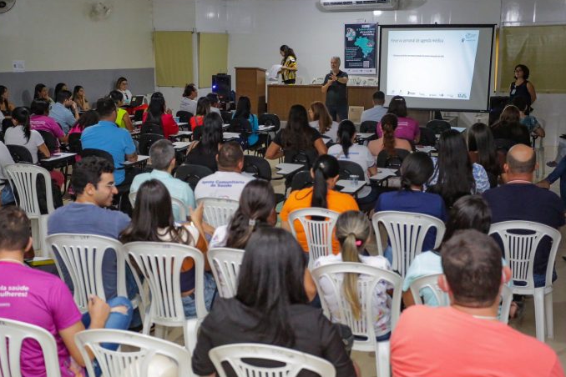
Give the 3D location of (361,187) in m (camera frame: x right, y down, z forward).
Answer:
(0.69, -0.01, 5.30)

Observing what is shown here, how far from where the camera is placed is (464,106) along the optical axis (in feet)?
36.0

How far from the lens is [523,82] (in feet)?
34.6

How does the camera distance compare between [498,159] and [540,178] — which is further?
[540,178]

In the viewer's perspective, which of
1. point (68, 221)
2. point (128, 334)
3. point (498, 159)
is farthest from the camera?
point (498, 159)

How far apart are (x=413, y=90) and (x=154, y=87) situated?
692 centimetres

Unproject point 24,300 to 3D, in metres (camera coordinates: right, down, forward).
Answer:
(-0.98, 0.43, 2.25)

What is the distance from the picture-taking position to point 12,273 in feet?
7.52

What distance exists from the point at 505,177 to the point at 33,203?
4.04m

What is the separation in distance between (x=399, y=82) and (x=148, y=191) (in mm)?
8987

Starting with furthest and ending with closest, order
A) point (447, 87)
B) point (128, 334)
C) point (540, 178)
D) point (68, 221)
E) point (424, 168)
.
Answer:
point (447, 87) → point (540, 178) → point (424, 168) → point (68, 221) → point (128, 334)

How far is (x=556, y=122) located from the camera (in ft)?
41.1

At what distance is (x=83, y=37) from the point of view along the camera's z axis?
1246cm

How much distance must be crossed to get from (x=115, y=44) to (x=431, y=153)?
8.91 meters

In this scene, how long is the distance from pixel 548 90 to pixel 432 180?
29.4 feet

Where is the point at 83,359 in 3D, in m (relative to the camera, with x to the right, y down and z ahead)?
(-0.77, 0.66, 2.30)

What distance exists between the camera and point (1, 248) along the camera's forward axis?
2.39 meters

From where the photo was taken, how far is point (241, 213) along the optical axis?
3.29m

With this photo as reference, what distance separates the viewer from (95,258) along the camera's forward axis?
328cm

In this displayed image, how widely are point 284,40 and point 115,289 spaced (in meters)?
12.9

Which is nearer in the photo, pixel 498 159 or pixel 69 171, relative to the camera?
pixel 498 159

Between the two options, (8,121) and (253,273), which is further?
(8,121)

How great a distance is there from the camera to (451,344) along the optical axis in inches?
71.1
